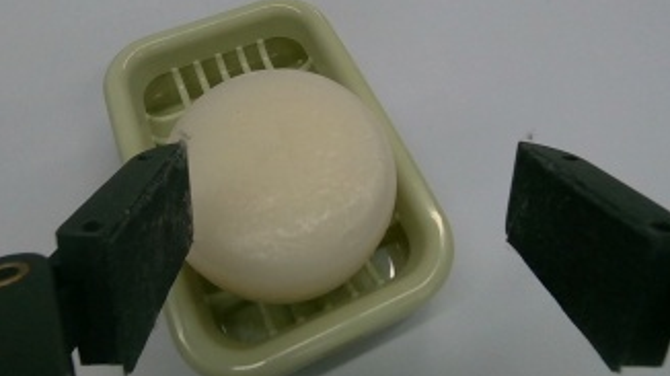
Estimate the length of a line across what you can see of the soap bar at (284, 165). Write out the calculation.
Real span ≈ 6.5 cm
Edge pixels: (272, 71), (303, 299)
Apparent span = √((303 - 272)² + (299 - 71)²) = 230 px
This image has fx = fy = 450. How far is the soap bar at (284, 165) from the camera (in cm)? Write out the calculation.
Distance from the camera = focal length × real span / apparent span = 450 × 6.5 / 230 = 12.7 cm
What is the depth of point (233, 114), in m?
0.128
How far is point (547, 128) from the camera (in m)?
0.184
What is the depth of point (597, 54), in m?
0.201
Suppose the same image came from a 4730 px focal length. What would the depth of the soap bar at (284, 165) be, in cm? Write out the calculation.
Distance from the camera = focal length × real span / apparent span = 4730 × 6.5 / 230 = 133.7 cm
